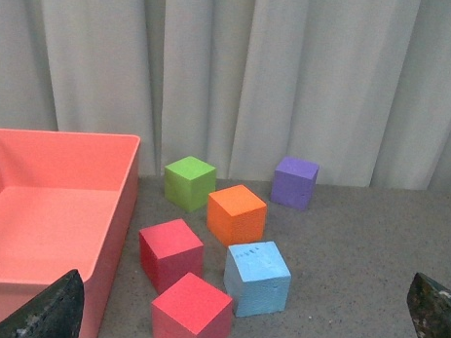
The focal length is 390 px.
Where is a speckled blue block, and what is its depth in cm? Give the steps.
Position in the image: (258, 277)
Edges: (254, 244), (260, 312)
Span in pixels = √((260 - 254)² + (312 - 244)²) = 68 px
Physical span ≈ 8.0 cm
Depth = focal length · physical span / span in pixels = 390 · 8.0 / 68 = 45.9 cm
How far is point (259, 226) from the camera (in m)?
0.557
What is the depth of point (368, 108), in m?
0.644
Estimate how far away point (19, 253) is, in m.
0.523
